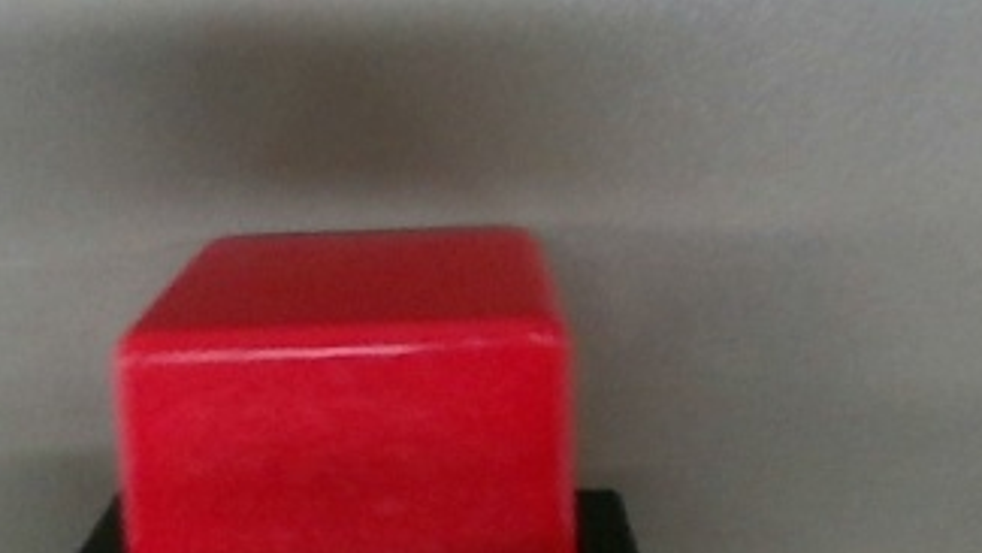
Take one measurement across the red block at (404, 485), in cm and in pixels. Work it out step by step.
True span ≈ 4.8 cm
Endpoints: (126, 496), (570, 480)
Apparent span = sqrt((570 - 126)^2 + (496 - 480)^2) = 444 px
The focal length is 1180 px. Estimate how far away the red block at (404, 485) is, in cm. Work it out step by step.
Distance from the camera = focal length * true span / apparent span = 1180 * 4.8 / 444 = 12.8 cm
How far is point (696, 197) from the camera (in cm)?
16.2
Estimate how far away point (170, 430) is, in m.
0.12
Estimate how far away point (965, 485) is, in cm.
16.7
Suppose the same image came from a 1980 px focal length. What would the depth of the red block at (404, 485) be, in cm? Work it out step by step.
Distance from the camera = focal length * true span / apparent span = 1980 * 4.8 / 444 = 21.4 cm
